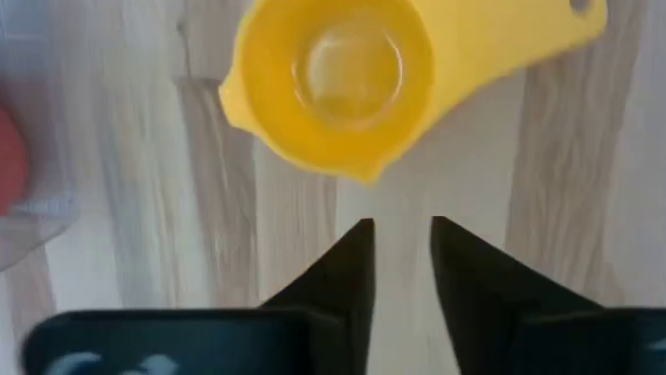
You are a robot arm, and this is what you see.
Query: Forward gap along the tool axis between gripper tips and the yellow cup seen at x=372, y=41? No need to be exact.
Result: Approximately 9 centimeters
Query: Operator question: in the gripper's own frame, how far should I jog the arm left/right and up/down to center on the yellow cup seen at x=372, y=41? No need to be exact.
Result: 1 centimeter to the left and 5 centimeters up
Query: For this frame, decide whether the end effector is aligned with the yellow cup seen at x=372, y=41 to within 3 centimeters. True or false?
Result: False
